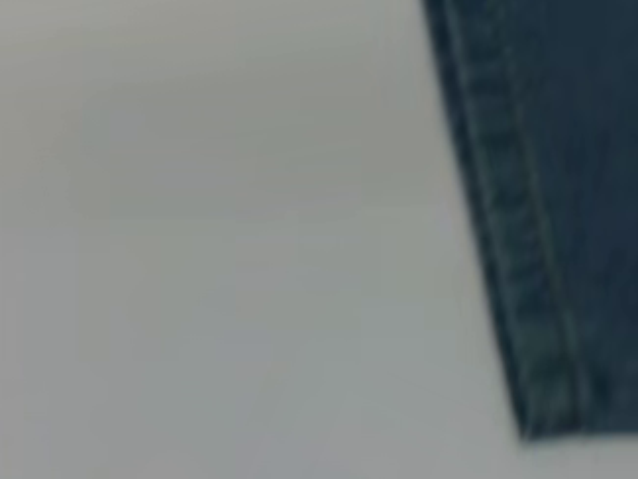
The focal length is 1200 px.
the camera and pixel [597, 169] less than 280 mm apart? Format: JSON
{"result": false}
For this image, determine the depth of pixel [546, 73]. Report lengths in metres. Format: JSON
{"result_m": 0.369}
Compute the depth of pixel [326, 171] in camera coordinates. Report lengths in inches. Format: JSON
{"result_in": 14.8}
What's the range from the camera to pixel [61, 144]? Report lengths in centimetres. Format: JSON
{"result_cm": 38.3}
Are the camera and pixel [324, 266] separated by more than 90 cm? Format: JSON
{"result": false}
